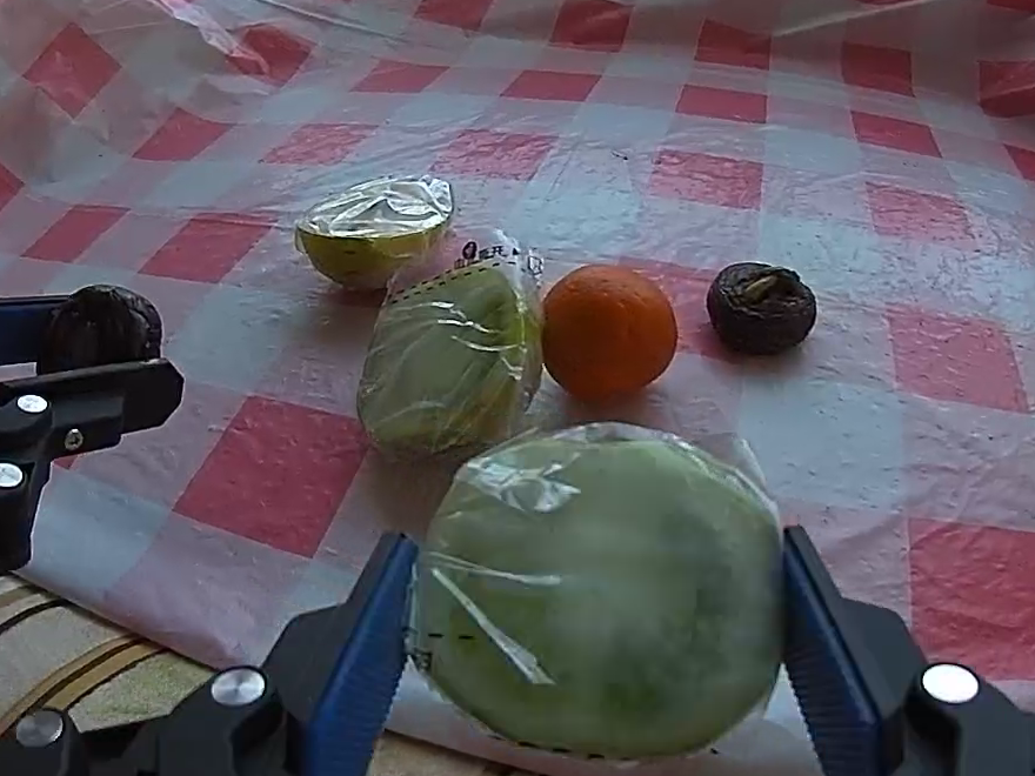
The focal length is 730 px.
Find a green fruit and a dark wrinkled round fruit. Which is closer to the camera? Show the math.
Green fruit: at (596, 602), depth ≈ 10.6 cm
Dark wrinkled round fruit: at (760, 306), depth ≈ 25.1 cm
Compare the depths: 10.6 < 25.1
Answer: green fruit
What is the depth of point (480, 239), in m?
0.219
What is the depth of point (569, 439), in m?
0.126
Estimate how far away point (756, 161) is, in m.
0.380
